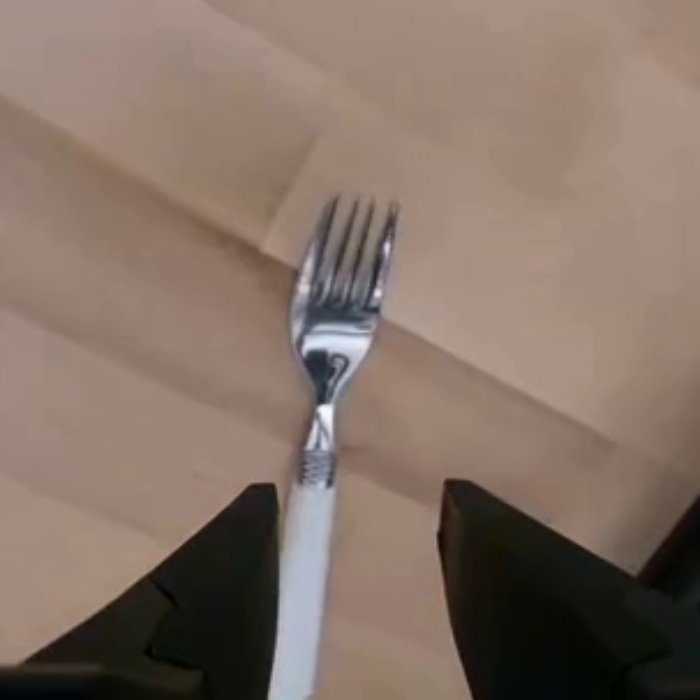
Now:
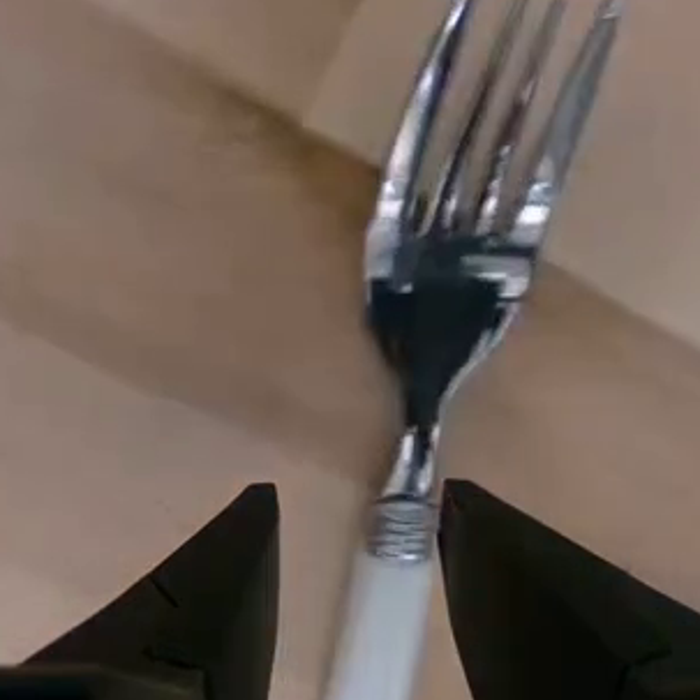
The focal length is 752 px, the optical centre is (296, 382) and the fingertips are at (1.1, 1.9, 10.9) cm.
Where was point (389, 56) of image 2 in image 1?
[300, 222]
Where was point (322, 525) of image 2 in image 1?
[269, 469]
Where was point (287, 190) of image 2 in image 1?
[252, 282]
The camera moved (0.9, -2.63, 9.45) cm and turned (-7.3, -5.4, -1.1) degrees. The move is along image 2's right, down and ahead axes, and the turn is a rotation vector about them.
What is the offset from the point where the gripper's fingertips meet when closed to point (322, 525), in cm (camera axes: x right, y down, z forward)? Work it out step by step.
Match in image 1: (269, 469)
Lens distortion: small
With the camera's turn undone = (269, 469) rotated by (7.3, 5.4, 1.1) degrees = (339, 373)
Disparity in y = 373 − 525 = -152 px
Pixels from centre = 373 − 382 = -9 px
Depth = (focal length × move down − pixels from centre × move ahead) ÷ disparity = (752 × (-2.63) − (-9) × 9.45) ÷ (-152) = (-1977.76 − (-85.05)) ÷ (-152) = -1892.71 ÷ (-152) = 12.5 cm
Right of the camera = (x − centre x) × depth ÷ focal length = (322 − 296) × 12.5 ÷ 752 = 0.4 cm
Down from the camera = (y − centre y) × depth ÷ focal length = (525 − 382) × 12.5 ÷ 752 = 2.4 cm
Offset = (right, down, depth) − fingertips = (0.4, 2.4, 12.5) − (1.1, 1.9, 10.9) = (-0.7, 0.5, 1.6) cm
Would closing now pinch that exact spot? maybe
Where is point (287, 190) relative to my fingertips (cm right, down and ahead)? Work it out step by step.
Match in image 1: (252, 282)
Lens distortion: small
With the camera's turn undone = (252, 282) rotated by (7.3, 5.4, 1.1) degrees = (326, 182)
Disparity in x = 326 − 287 = 39 px
Pixels from centre = 326 − 296 = 30 px
Depth = (focal length × move right − pixels from centre × move ahead) ÷ disparity = (752 × 0.9 − 30 × 9.45) ÷ 39 = (676.8 − 283.5) ÷ 39 = 393.3 ÷ 39 = 10.1 cm
Right of the camera = (x − centre x) × depth ÷ focal length = (287 − 296) × 10.1 ÷ 752 = -0.1 cm
Down from the camera = (y − centre y) × depth ÷ focal length = (190 − 382) × 10.1 ÷ 752 = -2.6 cm
Offset = (right, down, depth) − fingertips = (-0.1, -2.6, 10.1) − (1.1, 1.9, 10.9) = (-1.2, -4.5, -0.8) cm
Would closing now pinch that exact spot? no
